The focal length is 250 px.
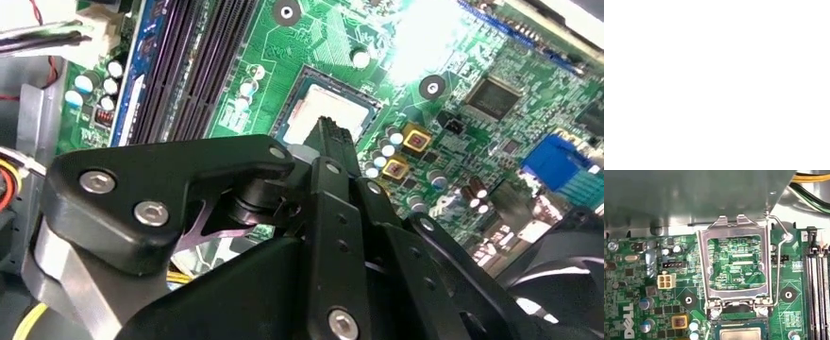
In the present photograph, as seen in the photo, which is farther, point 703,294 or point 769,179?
point 703,294

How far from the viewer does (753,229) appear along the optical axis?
6.61 inches

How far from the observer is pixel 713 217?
18.0cm

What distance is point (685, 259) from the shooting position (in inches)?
7.67

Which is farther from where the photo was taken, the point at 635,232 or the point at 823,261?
the point at 635,232

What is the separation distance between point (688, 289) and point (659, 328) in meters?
0.037

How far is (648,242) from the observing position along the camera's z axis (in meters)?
0.196

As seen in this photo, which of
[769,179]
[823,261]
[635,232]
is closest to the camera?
[769,179]

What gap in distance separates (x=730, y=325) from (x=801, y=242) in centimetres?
8.2

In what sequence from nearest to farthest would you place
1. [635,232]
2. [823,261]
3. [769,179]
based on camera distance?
[769,179], [823,261], [635,232]

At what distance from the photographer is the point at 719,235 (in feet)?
0.559

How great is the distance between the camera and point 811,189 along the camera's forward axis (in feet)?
0.654

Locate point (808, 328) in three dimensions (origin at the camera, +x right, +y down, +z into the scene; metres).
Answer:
(0.069, 0.055, 0.184)

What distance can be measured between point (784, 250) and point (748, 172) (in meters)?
0.105

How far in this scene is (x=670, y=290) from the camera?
19.5cm

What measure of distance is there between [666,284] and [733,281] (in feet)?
0.164

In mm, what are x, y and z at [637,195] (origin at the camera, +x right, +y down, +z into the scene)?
(-38, -28, 124)

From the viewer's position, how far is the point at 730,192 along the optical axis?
122 mm

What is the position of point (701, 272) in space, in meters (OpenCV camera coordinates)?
(-0.010, 0.012, 0.176)

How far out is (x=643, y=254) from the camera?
0.647 feet

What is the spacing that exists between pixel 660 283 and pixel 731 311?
0.056m

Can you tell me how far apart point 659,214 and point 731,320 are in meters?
0.091
